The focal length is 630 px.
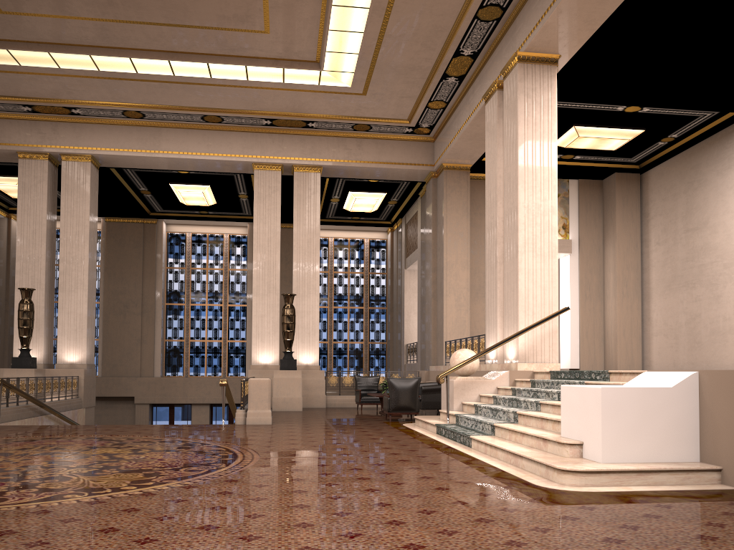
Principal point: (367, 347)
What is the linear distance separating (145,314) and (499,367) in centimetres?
1522

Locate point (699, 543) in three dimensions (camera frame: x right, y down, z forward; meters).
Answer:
(1.83, 1.08, 3.47)

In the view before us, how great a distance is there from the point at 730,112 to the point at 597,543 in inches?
508

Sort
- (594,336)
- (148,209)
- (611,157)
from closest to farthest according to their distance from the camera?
1. (611,157)
2. (594,336)
3. (148,209)

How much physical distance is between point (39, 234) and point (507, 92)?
460 inches

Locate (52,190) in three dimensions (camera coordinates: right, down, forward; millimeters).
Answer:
(-8032, -4023, 16137)

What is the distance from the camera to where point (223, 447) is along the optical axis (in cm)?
773

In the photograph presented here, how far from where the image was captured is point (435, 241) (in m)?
17.0

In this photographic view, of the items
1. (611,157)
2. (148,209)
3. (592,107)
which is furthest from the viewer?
(148,209)

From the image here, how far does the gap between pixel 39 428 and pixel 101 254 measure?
13.8m

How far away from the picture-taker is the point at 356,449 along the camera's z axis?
760 centimetres

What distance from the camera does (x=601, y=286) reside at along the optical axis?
17611 mm

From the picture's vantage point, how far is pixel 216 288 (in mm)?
23465

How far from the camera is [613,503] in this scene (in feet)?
14.8

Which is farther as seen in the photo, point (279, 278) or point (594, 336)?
point (594, 336)

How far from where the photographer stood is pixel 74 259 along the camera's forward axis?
51.8 feet

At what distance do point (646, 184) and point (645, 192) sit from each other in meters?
0.21

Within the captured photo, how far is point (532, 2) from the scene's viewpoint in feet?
33.6

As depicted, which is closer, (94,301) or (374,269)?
(94,301)

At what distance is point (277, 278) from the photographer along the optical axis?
16441 millimetres

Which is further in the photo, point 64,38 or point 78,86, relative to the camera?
point 78,86

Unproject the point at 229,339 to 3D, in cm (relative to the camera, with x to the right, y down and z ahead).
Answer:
(-510, -31, 2345)

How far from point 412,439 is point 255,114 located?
10305mm
